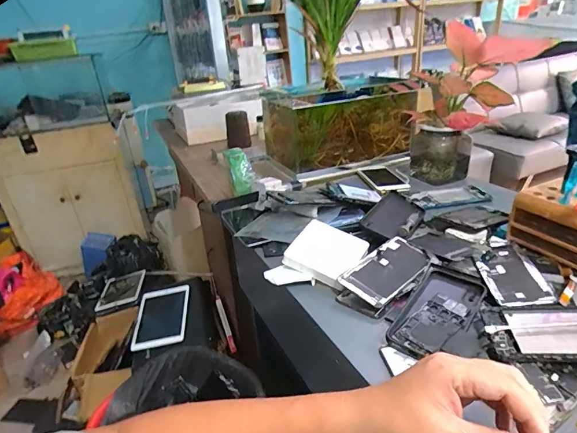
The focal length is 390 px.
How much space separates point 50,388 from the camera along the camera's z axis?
56.30 inches

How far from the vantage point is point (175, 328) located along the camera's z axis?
3.890 ft

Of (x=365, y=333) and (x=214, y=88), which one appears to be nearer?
(x=365, y=333)

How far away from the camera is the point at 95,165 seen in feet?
6.062

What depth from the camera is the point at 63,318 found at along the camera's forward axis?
1.595 m

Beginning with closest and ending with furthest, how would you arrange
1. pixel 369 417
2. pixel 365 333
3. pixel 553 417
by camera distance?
pixel 369 417 → pixel 553 417 → pixel 365 333

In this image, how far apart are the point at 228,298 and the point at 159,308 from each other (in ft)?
0.915

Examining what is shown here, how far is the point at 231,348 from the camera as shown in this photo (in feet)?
3.748

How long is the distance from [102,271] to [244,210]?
124.8 centimetres

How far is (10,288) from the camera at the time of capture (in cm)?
173.3

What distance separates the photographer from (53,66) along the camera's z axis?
1.991 m

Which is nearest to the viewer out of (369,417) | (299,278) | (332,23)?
(369,417)

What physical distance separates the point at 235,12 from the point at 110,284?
1967 millimetres

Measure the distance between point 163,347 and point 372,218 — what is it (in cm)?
83.1

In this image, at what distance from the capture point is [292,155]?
3.292 feet

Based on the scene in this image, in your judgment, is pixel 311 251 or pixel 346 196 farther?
pixel 346 196

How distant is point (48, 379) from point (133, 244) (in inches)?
26.70

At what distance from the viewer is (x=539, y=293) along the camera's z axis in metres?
0.475

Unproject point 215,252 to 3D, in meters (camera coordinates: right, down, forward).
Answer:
(-0.229, 0.115, 1.206)

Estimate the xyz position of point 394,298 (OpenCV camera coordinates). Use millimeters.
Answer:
(141, 109, 514)

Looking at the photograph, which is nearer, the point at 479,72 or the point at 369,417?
the point at 369,417

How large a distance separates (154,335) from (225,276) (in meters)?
0.294

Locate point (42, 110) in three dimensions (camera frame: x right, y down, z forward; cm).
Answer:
(-134.6, -58.1, 211.1)
